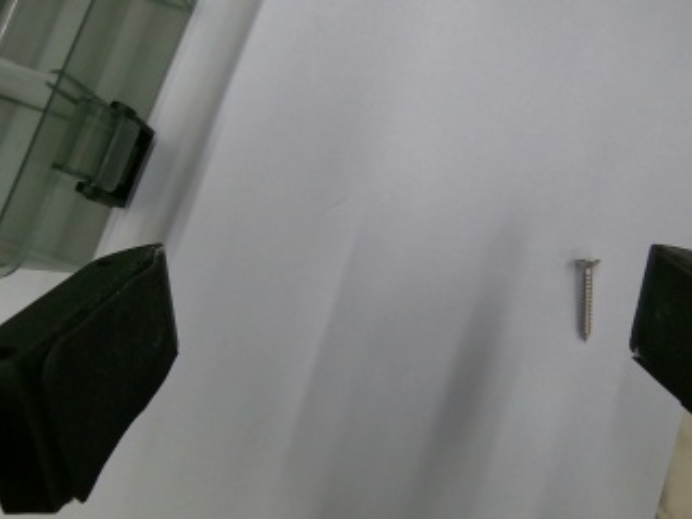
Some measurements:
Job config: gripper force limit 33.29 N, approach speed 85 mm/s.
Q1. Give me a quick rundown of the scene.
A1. A single metal screw lies on a white, paper-like surface, toward the right near one of the dark gripper jaws. Part of a clear plastic container with a dark latch shows in the top left. The two jaws are open at the left and right edges.

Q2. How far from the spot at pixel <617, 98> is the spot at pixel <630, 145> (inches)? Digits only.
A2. 0.6

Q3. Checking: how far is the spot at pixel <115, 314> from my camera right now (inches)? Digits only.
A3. 2.9

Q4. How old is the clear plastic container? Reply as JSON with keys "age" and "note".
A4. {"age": null, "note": "can't tell the container's age from a photo"}

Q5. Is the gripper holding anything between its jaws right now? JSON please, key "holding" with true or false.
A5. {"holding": false}

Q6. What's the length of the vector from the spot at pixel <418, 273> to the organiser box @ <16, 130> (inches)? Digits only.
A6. 5.6

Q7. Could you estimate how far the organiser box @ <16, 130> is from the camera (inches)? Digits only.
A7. 6.4

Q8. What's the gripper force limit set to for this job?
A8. The gripper force limit is 33.29 N.

